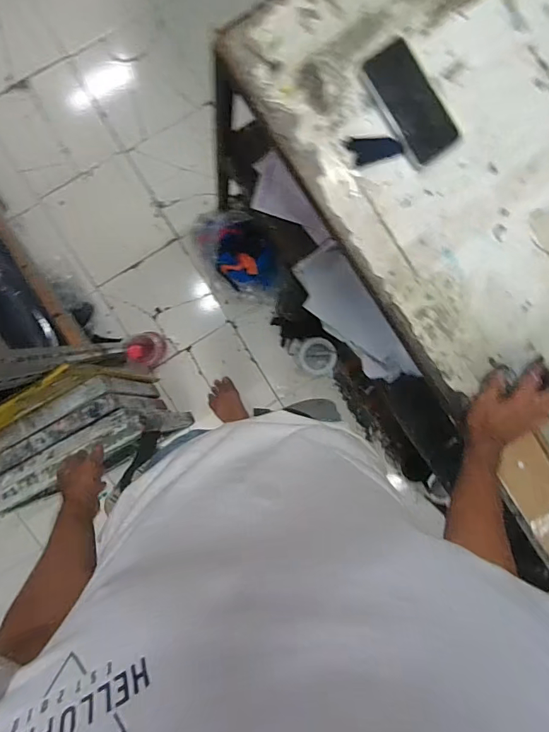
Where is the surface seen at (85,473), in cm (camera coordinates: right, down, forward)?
(-27.9, 15.9, 63.1)

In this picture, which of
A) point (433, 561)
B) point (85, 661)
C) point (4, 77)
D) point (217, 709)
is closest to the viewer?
point (217, 709)

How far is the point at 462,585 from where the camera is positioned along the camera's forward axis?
22.8cm

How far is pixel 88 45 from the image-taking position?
123.4 cm

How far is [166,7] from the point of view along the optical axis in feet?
4.099

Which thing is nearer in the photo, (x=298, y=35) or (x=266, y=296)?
(x=298, y=35)

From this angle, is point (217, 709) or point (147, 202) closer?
point (217, 709)

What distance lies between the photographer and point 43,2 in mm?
1194

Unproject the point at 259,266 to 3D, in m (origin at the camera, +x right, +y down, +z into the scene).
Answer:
(-0.042, -0.273, 1.173)

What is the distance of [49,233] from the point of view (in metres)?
1.239

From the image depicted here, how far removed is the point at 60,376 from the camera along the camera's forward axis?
30.51 inches

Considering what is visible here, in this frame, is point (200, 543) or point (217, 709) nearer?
point (217, 709)

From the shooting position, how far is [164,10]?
4.102 ft

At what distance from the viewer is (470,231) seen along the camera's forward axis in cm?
60.9

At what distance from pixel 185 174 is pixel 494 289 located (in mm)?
991

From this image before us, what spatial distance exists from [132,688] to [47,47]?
1.577 meters

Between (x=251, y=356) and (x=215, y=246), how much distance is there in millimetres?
380

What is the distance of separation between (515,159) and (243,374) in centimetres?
93.4

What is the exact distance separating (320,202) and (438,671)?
53.6cm

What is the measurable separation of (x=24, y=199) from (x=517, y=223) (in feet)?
4.105

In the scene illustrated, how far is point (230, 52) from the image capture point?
0.548m

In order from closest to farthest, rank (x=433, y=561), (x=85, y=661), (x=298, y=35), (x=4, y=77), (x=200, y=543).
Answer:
(x=85, y=661), (x=433, y=561), (x=200, y=543), (x=298, y=35), (x=4, y=77)

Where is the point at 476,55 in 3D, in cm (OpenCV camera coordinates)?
(27.8, -42.7, 58.8)
